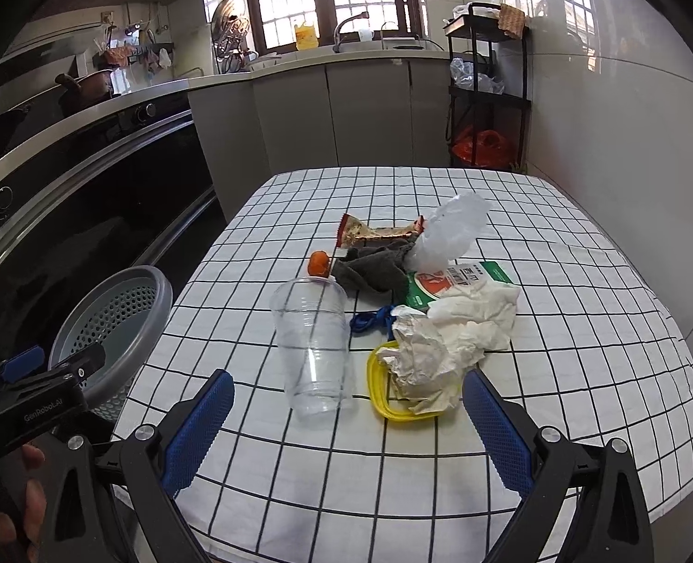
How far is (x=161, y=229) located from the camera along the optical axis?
25.64 inches

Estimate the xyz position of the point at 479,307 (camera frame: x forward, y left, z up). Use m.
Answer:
(0.229, -0.117, -0.021)

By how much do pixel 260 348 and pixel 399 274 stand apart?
0.15 metres

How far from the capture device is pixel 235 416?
20.9 centimetres

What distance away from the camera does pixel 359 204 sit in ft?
1.56

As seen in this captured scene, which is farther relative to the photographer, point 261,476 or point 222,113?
point 222,113

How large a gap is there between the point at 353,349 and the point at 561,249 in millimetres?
339

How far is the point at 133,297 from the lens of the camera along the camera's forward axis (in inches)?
16.23

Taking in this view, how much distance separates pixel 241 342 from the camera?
273mm

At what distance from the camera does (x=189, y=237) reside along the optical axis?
2.552 feet

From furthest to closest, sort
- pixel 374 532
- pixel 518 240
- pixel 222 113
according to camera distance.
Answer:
pixel 222 113 → pixel 518 240 → pixel 374 532

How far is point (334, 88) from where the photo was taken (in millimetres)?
1032

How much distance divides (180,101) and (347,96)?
27.73 inches

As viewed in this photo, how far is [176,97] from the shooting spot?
607 mm

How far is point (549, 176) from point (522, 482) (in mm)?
903

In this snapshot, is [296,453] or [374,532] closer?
[374,532]

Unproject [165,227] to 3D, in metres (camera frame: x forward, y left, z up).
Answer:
(0.666, 0.504, 0.159)

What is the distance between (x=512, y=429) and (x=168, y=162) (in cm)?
89.2

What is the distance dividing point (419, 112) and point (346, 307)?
112.7 centimetres

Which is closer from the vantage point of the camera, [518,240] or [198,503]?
[198,503]

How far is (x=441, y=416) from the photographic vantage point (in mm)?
191

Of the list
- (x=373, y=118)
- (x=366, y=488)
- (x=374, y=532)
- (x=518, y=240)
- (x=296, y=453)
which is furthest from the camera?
(x=373, y=118)

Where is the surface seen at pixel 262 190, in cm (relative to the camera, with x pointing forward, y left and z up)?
(59.6, 18.7, 20.6)
